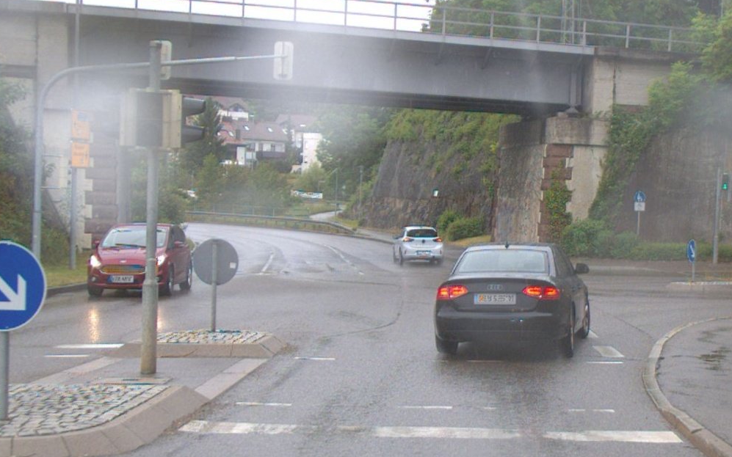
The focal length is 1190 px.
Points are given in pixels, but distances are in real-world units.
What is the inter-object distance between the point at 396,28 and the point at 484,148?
20811 mm

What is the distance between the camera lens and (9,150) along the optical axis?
3620cm

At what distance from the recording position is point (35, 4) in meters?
44.1

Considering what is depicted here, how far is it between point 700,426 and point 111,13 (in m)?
38.5

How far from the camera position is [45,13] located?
4411cm

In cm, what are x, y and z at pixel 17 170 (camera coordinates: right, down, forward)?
(-997, -160, 3552)

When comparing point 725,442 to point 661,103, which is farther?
point 661,103

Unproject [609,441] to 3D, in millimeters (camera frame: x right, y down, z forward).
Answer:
(1834, 1538, 8830)

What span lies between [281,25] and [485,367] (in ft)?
109

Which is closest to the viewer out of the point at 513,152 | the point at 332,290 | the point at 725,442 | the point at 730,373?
the point at 725,442

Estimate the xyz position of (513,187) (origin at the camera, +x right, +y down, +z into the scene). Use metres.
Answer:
(6.65, -1.78, 53.00)

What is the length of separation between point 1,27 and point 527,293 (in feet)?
114

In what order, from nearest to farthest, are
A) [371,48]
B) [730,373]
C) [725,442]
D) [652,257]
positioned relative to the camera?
[725,442] → [730,373] → [652,257] → [371,48]

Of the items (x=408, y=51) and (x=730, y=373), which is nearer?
(x=730, y=373)

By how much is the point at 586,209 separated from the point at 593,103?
410cm

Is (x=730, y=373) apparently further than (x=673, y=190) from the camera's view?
No

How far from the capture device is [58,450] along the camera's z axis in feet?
27.2

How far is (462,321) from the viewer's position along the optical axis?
14.1m

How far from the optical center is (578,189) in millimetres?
47613

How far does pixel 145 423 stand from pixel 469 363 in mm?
6085

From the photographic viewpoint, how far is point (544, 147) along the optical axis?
48.5 m

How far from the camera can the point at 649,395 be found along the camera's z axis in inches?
444

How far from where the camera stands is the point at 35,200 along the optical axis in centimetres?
3782
